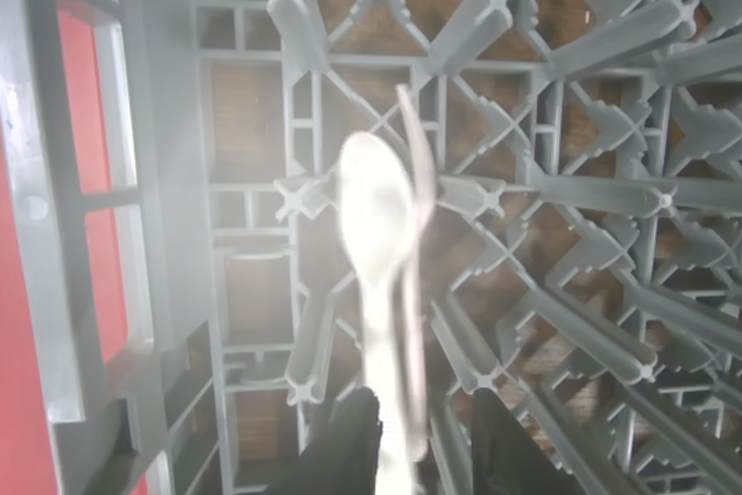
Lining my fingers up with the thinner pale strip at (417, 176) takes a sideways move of 0.3 cm left.
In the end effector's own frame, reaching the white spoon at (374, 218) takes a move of 1.9 cm left, 0.8 cm up and 9.0 cm forward.
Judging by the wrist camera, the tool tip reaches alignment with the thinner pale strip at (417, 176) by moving up.
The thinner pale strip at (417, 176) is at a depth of 17.6 cm.
